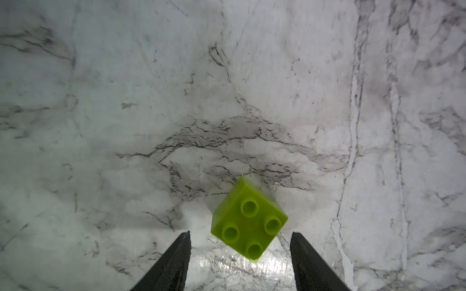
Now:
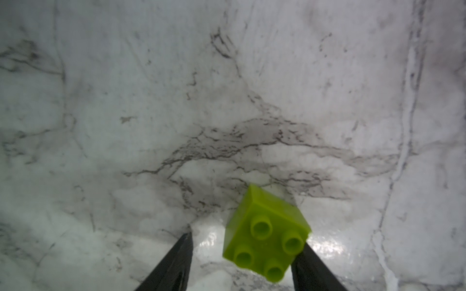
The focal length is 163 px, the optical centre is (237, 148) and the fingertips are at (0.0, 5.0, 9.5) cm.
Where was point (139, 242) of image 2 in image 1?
[121, 225]
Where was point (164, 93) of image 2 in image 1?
[165, 87]
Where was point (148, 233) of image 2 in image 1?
[132, 216]
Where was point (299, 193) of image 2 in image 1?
[273, 183]
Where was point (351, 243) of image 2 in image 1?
[315, 230]
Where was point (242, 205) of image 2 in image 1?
[235, 188]
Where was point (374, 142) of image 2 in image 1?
[331, 144]
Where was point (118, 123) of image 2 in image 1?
[119, 108]
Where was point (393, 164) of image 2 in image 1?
[345, 162]
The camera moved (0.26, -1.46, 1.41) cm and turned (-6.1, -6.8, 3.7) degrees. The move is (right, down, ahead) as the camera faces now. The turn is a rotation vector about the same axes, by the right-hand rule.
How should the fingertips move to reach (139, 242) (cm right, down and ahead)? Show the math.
In image 1: (121, 225)
Lens distortion: small
Without the rotation = (121, 225) rotated by (6.1, 6.8, -3.7) degrees = (156, 206)
Parallax in y = 206 - 242 = -36 px
Pixels from centre = 206 - 148 = 58 px
Depth = (focal length · move down - pixels from centre · move ahead) / parallax = (163 · (-1.46) - 58 · 1.41) / (-36) = (-237.98 - 81.78) / (-36) = -319.76 / (-36) = 8.9 cm
Right of the camera ≈ -5.4 cm
Down from the camera ≈ 4.8 cm
Offset = (right, down, depth) - fingertips = (-5.4, 4.8, 8.9) - (0.0, 5.0, 9.5) = (-5.4, -0.2, -0.6) cm
Would the fingertips close on that exact spot? no
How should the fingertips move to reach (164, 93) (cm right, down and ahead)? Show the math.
In image 1: (165, 87)
Lens distortion: small
Without the rotation = (165, 87) rotated by (6.1, 6.8, -3.7) degrees = (180, 74)
Parallax in y = 74 - 93 = -19 px
Pixels from centre = 74 - 148 = -74 px
Depth = (focal length · move down - pixels from centre · move ahead) / parallax = (163 · (-1.46) - (-74) · 1.41) / (-19) = (-237.98 - (-104.34)) / (-19) = -133.64 / (-19) = 7.0 cm
Right of the camera ≈ -3.2 cm
Down from the camera ≈ -2.2 cm
Offset = (right, down, depth) - fingertips = (-3.2, -2.2, 7.0) - (0.0, 5.0, 9.5) = (-3.2, -7.2, -2.5) cm
Would the fingertips close on that exact spot? no
